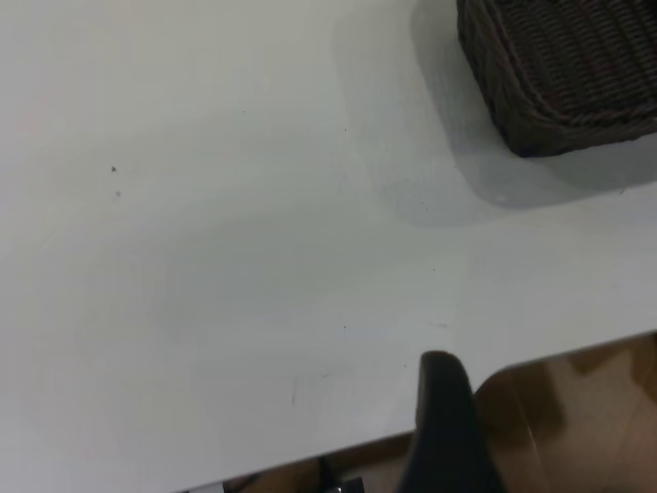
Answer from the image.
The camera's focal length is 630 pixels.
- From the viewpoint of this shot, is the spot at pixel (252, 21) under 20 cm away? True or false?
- False.
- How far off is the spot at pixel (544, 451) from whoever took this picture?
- 115.1 cm.
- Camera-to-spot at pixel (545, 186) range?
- 46.5 cm.
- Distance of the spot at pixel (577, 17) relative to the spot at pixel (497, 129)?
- 12.3 cm.
